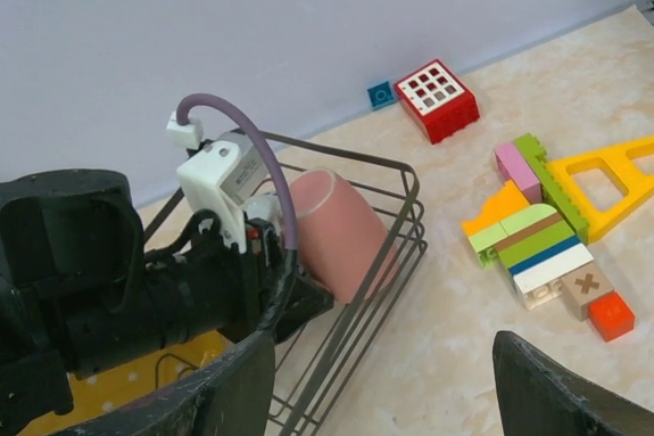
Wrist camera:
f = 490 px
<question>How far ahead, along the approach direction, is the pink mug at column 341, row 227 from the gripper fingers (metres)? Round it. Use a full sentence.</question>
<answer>Only counting the approach direction, the pink mug at column 341, row 227 is forward of the fingertip plane by 0.20 metres.</answer>
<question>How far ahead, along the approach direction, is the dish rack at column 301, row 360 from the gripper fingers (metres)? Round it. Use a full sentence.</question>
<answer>Only counting the approach direction, the dish rack at column 301, row 360 is forward of the fingertip plane by 0.16 metres.</answer>
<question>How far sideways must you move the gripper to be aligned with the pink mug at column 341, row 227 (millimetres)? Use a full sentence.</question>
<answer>Centering the tool tip on the pink mug at column 341, row 227 calls for a sideways translation of 40 millimetres to the left.</answer>
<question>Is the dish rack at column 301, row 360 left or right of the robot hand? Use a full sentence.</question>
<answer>The dish rack at column 301, row 360 lies to the gripper's left.</answer>
